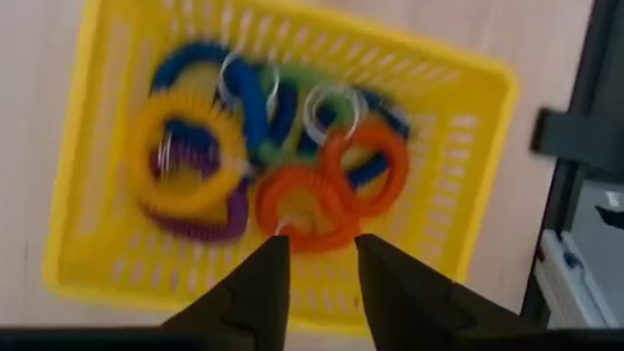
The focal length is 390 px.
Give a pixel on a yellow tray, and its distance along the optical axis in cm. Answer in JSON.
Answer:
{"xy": [116, 145], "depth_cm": 16.9}

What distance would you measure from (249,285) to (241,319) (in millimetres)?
13

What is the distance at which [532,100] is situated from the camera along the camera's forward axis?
21.8 cm

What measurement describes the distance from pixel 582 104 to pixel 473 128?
112 mm

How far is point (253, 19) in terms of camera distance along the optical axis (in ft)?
0.456

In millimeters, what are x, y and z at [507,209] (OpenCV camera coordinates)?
(109, 19, 223)

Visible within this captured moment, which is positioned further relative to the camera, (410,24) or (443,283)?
(410,24)

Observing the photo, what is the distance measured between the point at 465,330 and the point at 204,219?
0.138m

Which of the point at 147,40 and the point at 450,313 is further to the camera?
the point at 147,40

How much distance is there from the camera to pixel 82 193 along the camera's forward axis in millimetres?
125

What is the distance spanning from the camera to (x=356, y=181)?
18.9cm

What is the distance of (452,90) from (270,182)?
85 millimetres

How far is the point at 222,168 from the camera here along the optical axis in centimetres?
16.9

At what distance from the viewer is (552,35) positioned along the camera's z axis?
8.53 inches

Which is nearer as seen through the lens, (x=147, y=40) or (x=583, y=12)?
(x=147, y=40)

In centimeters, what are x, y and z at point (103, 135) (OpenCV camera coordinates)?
(-9.2, -1.8, 16.7)

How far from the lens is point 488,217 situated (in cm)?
22.0

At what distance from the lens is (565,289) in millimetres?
216
